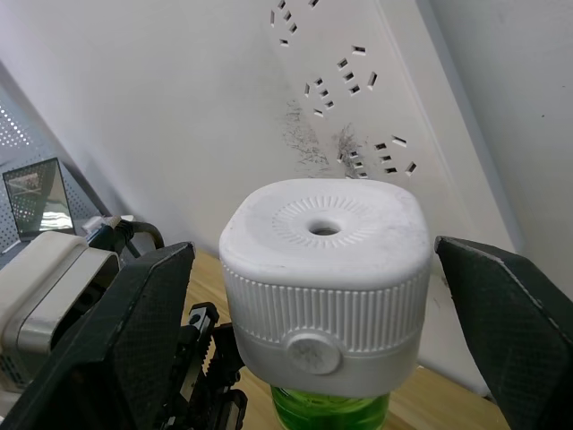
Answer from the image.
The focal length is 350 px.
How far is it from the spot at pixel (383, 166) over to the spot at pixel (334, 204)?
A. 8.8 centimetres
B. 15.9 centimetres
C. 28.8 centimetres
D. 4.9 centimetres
A

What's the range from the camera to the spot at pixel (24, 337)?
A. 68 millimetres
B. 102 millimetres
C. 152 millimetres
B

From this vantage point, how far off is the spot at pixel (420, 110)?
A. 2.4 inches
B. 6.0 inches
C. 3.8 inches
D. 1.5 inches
B

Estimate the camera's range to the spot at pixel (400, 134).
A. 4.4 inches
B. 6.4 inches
B

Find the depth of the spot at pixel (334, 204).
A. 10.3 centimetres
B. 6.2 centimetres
A

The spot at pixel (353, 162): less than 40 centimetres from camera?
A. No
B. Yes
B

